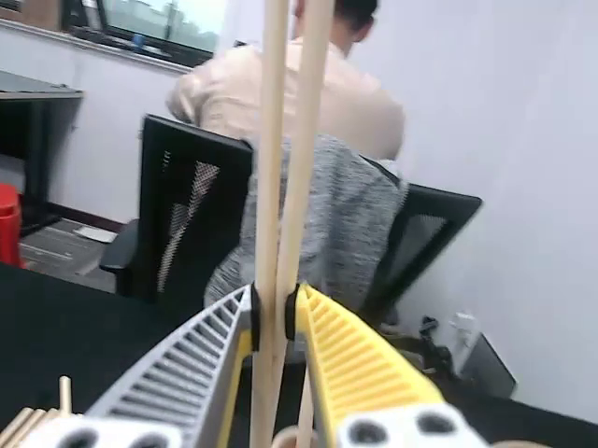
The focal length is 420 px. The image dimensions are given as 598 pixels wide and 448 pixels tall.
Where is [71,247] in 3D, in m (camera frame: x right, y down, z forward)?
(-0.896, 0.123, 1.761)

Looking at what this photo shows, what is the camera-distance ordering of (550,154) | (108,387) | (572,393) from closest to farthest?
1. (108,387)
2. (572,393)
3. (550,154)

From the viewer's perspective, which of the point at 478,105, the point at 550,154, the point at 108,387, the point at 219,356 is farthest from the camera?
the point at 478,105

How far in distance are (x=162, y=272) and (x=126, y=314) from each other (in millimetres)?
140

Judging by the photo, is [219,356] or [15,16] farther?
[15,16]

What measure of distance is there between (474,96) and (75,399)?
5.323ft

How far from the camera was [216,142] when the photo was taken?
0.474 metres

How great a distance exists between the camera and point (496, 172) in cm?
160.0

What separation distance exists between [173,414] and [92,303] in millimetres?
467

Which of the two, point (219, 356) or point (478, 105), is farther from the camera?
point (478, 105)

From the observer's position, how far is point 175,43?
73.83 inches

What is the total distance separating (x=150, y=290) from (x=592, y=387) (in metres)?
0.973

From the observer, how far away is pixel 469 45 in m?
1.556

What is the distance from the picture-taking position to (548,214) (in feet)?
4.100

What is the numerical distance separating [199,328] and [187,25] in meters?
1.993

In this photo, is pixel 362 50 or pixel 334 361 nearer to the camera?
pixel 334 361

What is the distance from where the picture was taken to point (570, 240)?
1.135m

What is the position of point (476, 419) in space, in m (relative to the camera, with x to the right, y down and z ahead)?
(0.212, 0.226, 0.478)

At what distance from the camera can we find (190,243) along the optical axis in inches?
22.58

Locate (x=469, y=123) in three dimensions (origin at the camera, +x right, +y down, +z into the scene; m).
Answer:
(0.685, -0.357, 1.611)

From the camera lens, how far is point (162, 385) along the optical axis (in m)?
0.085

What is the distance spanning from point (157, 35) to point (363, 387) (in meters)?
2.063

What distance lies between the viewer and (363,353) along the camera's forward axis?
0.096 m
